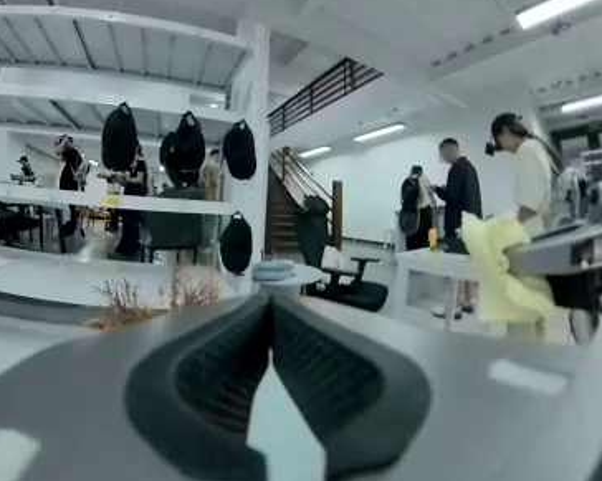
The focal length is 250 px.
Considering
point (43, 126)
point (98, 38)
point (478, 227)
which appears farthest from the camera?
point (43, 126)

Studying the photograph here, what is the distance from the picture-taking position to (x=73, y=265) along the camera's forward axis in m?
1.028

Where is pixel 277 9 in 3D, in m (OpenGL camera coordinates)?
(-0.142, 1.907, -1.497)

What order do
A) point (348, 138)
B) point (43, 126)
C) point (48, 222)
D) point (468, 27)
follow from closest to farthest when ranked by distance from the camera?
point (43, 126), point (468, 27), point (48, 222), point (348, 138)

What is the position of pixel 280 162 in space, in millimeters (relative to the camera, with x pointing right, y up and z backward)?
(-478, 1861, -5801)

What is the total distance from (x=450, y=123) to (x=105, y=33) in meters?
4.658

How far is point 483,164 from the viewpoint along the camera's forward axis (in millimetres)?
3325

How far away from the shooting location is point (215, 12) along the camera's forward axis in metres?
1.367

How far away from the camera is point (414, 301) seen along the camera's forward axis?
290.2 centimetres

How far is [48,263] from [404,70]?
3.667m

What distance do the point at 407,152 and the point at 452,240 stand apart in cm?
341.3

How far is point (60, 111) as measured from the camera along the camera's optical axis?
0.769 m

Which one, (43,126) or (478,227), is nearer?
(478,227)

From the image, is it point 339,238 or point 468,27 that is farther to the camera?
point 339,238

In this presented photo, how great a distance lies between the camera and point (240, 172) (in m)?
1.031

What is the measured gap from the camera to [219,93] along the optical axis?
1.432 metres

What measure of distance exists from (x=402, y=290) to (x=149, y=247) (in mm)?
1571

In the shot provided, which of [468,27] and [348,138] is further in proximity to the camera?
[348,138]

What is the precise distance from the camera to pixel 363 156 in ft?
16.688

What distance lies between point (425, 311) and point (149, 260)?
8.536 ft

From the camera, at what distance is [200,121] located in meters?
0.986

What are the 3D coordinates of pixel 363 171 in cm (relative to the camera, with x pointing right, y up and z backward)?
(133.7, 141.8, -511.5)

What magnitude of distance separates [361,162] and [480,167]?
7.770 ft
